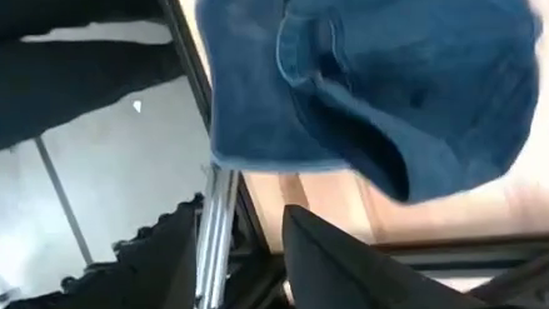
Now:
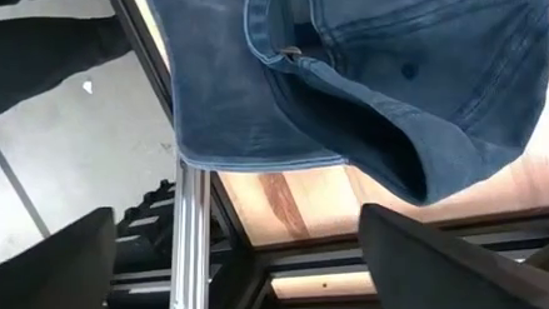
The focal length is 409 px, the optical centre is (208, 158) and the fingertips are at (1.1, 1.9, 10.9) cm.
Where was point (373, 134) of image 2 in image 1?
[371, 144]
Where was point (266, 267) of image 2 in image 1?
[280, 270]
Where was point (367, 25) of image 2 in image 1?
[379, 57]
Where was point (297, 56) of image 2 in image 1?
[317, 79]
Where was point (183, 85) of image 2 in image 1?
[221, 98]
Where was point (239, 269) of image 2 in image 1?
[255, 270]
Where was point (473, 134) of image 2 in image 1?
[464, 155]
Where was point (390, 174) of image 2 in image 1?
[382, 178]
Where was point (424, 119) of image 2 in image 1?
[414, 134]
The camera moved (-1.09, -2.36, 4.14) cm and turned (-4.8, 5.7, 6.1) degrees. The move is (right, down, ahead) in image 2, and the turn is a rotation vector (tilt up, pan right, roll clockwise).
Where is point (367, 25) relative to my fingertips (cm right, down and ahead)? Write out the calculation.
In image 1: (379, 57)
Lens distortion: small
With the camera's turn undone = (379, 57) rotated by (4.8, -5.7, -6.1) degrees = (324, 9)
Shift in x = 324 − 367 = -43 px
Pixels from centre = 324 − 208 = 116 px
Depth = (focal length × move right − pixels from centre × move ahead) / shift = (409 × (-1.09) − 116 × 4.14) / (-43) = (-445.81 − 480.24) / (-43) = -926.05 / (-43) = 21.5 cm
Right of the camera = (x − centre x) × depth / focal length = (367 − 208) × 21.5 / 409 = 8.4 cm
Down from the camera = (y − centre y) × depth / focal length = (25 − 158) × 21.5 / 409 = -7.0 cm
From the fingertips = (right, down, depth) − fingertips = (8.4, -7.0, 21.5) − (1.1, 1.9, 10.9) = (7.3, -8.9, 10.6) cm
Between the fingers? no
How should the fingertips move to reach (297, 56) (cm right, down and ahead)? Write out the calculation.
In image 1: (317, 79)
Lens distortion: small
With the camera's turn undone = (317, 79) rotated by (4.8, -5.7, -6.1) degrees = (266, 36)
Shift in x = 266 − 297 = -31 px
Pixels from centre = 266 − 208 = 58 px
Depth = (focal length × move right − pixels from centre × move ahead) / shift = (409 × (-1.09) − 58 × 4.14) / (-31) = (-445.81 − 240.12) / (-31) = -685.93 / (-31) = 22.1 cm
Right of the camera = (x − centre x) × depth / focal length = (297 − 208) × 22.1 / 409 = 4.8 cm
Down from the camera = (y − centre y) × depth / focal length = (56 − 158) × 22.1 / 409 = -5.5 cm
From the fingertips = (right, down, depth) − fingertips = (4.8, -5.5, 22.1) − (1.1, 1.9, 10.9) = (3.7, -7.4, 11.2) cm
Between the fingers? no
